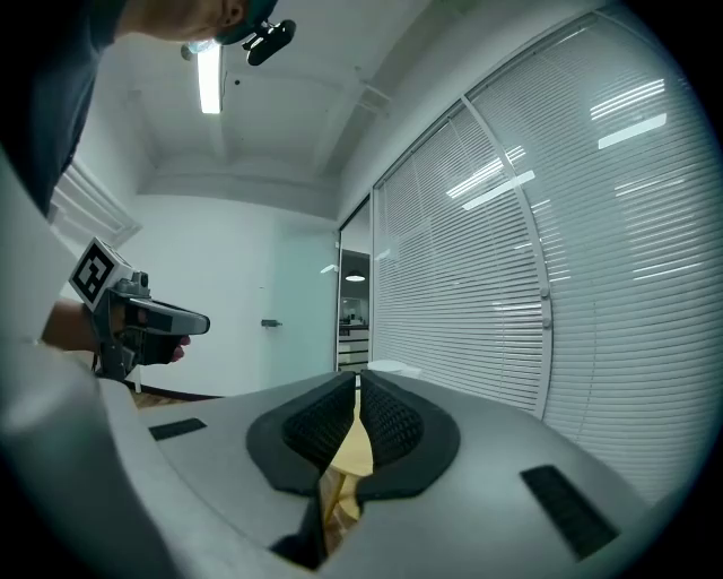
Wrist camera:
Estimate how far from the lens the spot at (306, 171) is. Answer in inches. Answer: 98.8 in.
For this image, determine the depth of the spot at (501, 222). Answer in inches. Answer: 24.5 in.
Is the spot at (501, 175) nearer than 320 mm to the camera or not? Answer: No.
